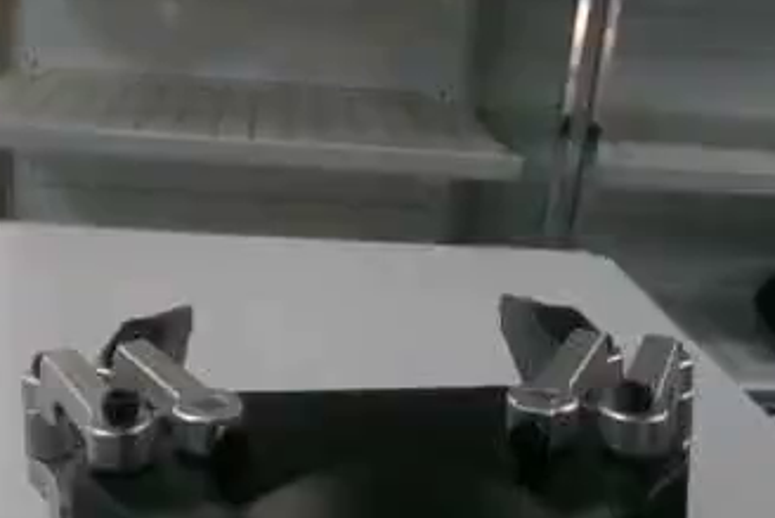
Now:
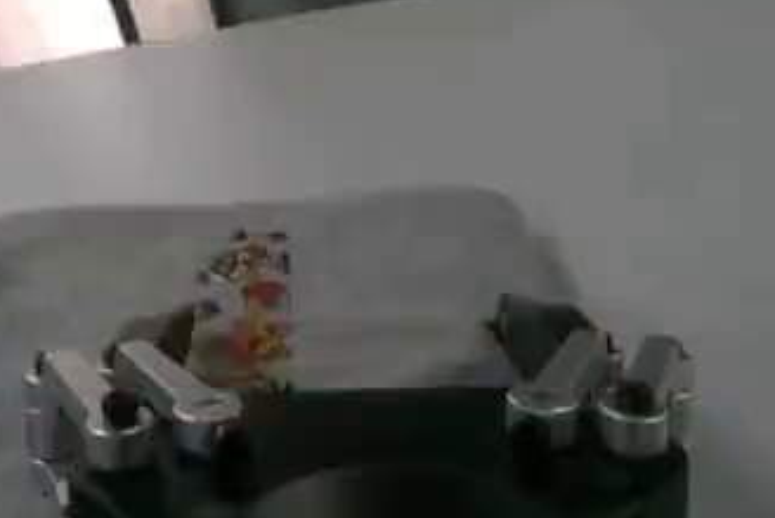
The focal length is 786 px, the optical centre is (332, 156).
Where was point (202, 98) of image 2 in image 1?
out of view
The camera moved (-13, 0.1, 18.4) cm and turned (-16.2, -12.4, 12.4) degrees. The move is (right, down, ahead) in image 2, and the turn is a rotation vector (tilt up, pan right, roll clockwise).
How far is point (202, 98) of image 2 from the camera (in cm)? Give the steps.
Same point in image 1: out of view, so can't triangulate
Estimated depth ≈ 43.0 cm
